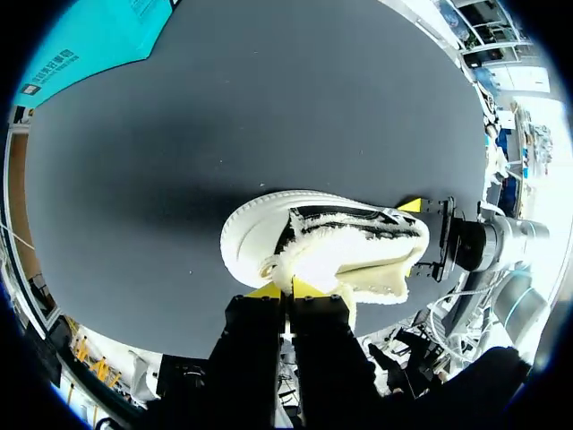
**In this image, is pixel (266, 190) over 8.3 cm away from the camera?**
yes

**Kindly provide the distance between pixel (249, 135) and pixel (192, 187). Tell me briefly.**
approx 7.8 cm

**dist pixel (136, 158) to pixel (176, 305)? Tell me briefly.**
roughly 18.7 cm

